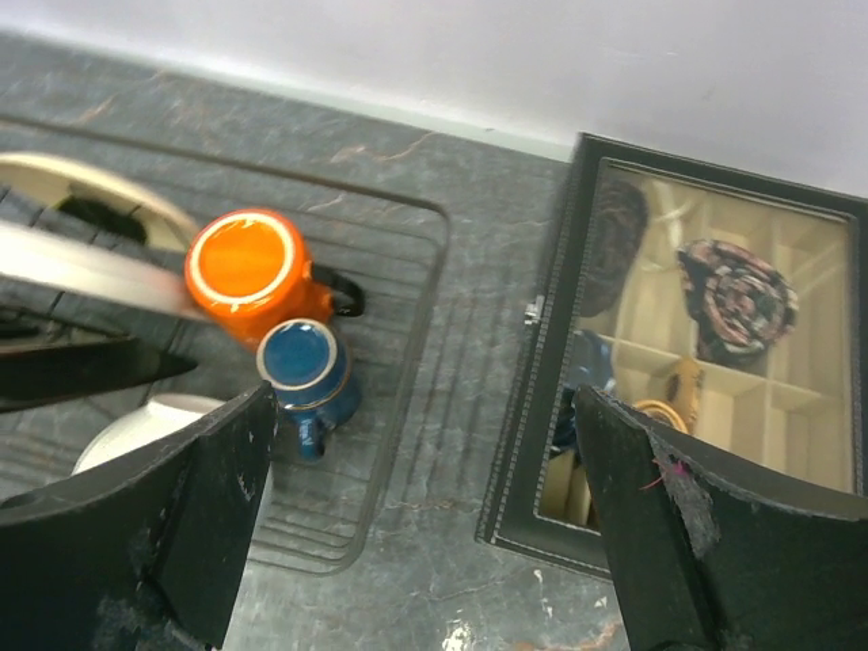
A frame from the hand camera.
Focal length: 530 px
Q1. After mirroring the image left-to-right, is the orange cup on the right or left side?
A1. right

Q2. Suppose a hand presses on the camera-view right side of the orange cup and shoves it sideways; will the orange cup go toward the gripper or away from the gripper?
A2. away from the gripper

